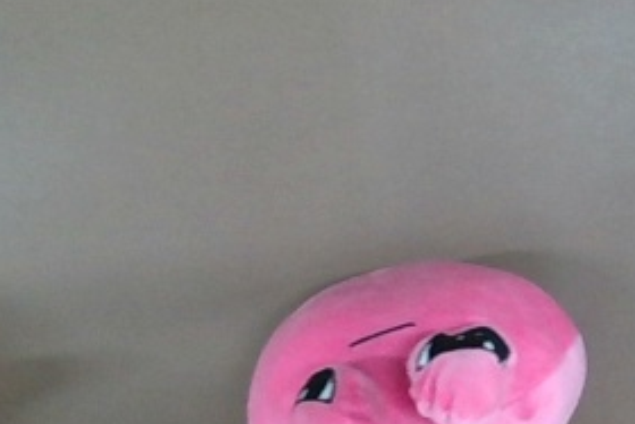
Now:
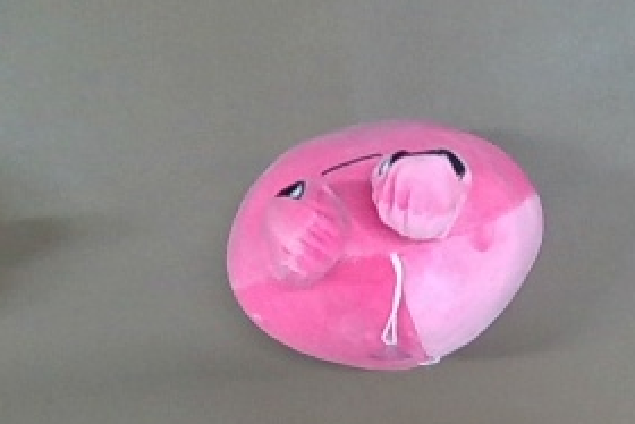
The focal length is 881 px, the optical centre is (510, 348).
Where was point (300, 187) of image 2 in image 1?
[330, 379]
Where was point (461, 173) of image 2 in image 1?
[505, 357]
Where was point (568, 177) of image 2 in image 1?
[607, 298]
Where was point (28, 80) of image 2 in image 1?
[24, 213]
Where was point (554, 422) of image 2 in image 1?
out of view
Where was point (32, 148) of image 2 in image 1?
[33, 284]
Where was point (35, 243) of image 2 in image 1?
[40, 382]
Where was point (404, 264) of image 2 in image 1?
out of view
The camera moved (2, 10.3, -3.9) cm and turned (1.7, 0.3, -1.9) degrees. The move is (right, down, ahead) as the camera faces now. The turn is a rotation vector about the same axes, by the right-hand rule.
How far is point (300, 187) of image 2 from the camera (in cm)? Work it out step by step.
Match in image 1: (330, 379)
Lens distortion: small
With the camera's turn undone = (330, 379) rotated by (-1.7, -0.3, 1.9) degrees = (324, 399)
Parallax in y = 399 - 187 = 212 px
Pixels from centre = 399 - 348 = 51 px
Depth = (focal length · move down - pixels from centre · move ahead) / parallax = (881 · 10.3 - 51 · (-3.9)) / 212 = (9074.3 - (-198.9)) / 212 = 9273.2 / 212 = 43.7 cm
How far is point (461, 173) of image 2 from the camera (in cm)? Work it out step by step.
Match in image 1: (505, 357)
Lens distortion: small
With the camera's turn undone = (505, 357) rotated by (-1.7, -0.3, 1.9) degrees = (500, 383)
Parallax in y = 383 - 173 = 210 px
Pixels from centre = 383 - 348 = 35 px
Depth = (focal length · move down - pixels from centre · move ahead) / parallax = (881 · 10.3 - 35 · (-3.9)) / 210 = (9074.3 - (-136.5)) / 210 = 9210.8 / 210 = 43.9 cm
